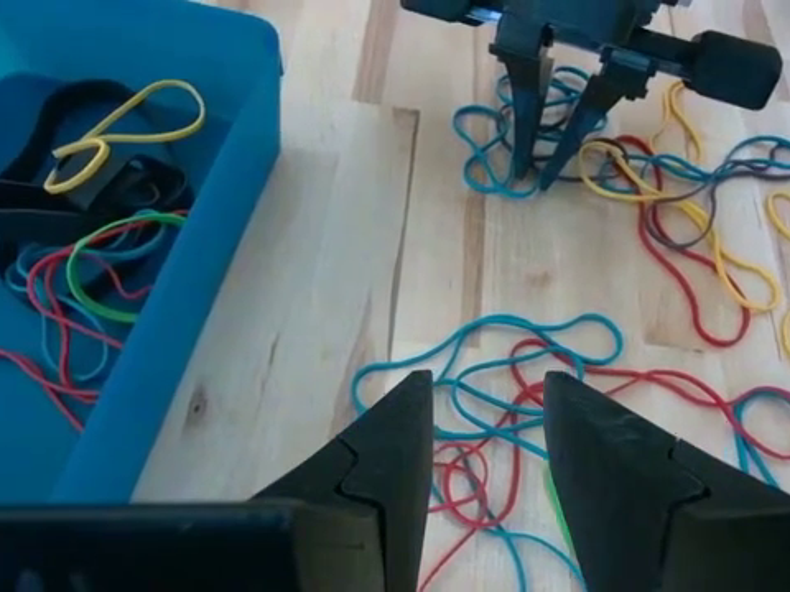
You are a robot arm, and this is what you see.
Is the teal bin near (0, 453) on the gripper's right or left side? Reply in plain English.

In the photo, the teal bin near (0, 453) is found to the left of the gripper.

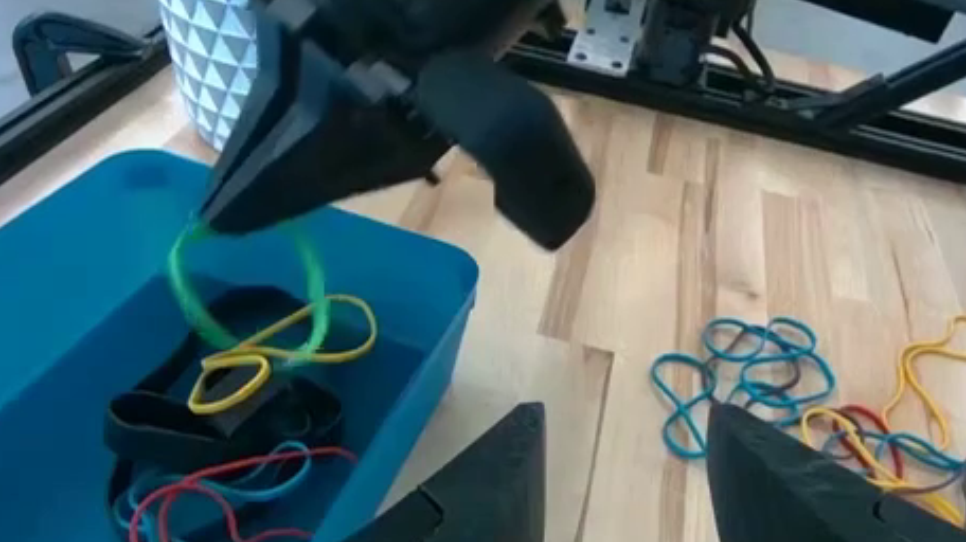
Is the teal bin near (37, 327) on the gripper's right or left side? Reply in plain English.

In the photo, the teal bin near (37, 327) is found to the left of the gripper.

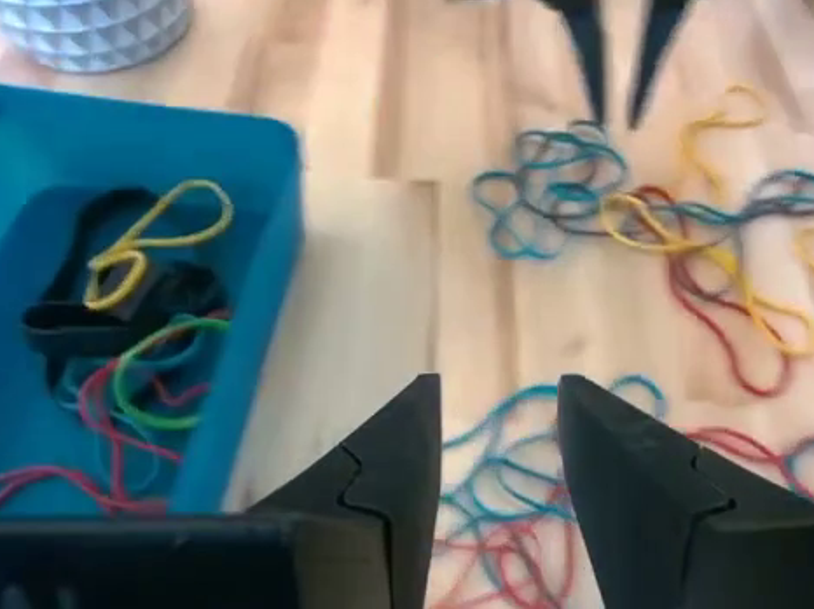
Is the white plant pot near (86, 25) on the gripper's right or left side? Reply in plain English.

In the photo, the white plant pot near (86, 25) is found to the left of the gripper.

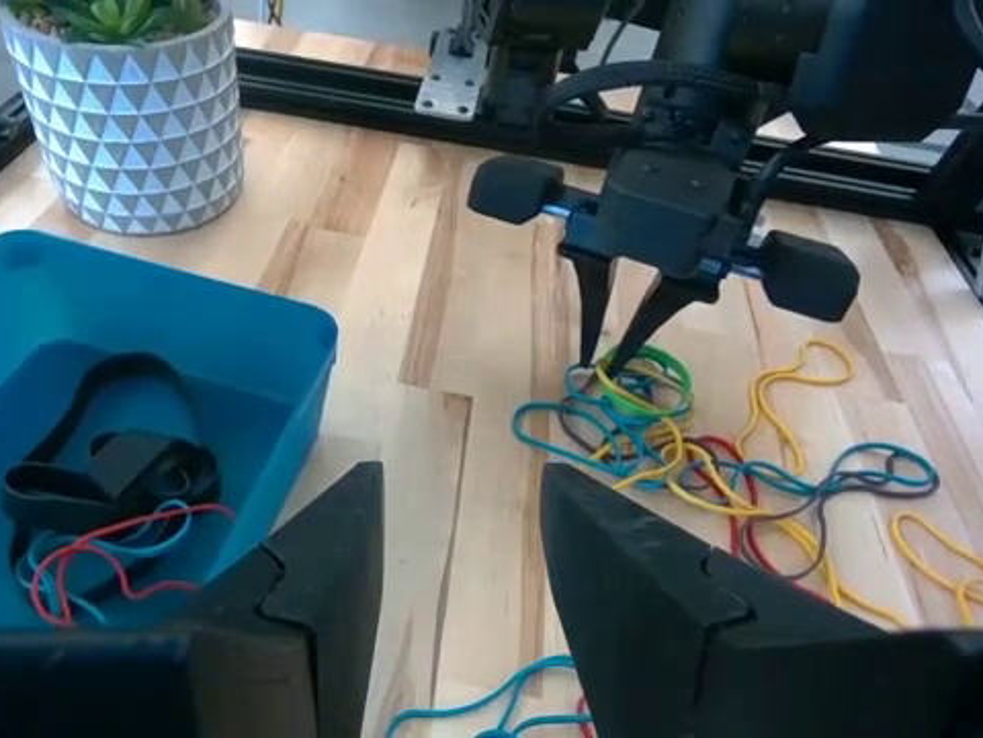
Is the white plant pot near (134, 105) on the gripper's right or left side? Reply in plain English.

In the photo, the white plant pot near (134, 105) is found to the left of the gripper.

